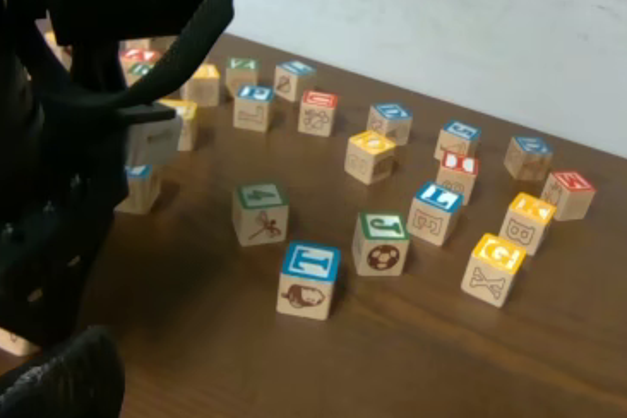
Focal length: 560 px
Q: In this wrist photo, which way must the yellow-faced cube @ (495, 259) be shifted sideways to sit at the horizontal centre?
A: left
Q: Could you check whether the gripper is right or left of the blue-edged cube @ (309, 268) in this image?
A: right
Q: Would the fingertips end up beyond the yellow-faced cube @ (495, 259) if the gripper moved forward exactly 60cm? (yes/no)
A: Yes
